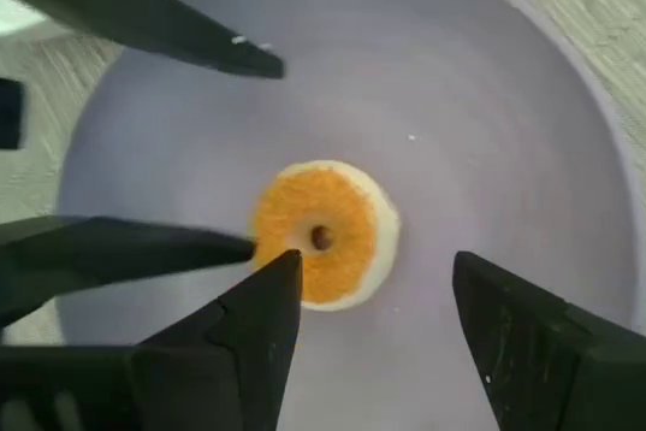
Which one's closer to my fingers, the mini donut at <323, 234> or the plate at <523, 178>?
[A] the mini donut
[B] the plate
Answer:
A
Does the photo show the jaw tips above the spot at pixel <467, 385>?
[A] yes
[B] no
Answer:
A
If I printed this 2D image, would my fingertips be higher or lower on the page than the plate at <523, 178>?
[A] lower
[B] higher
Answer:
A
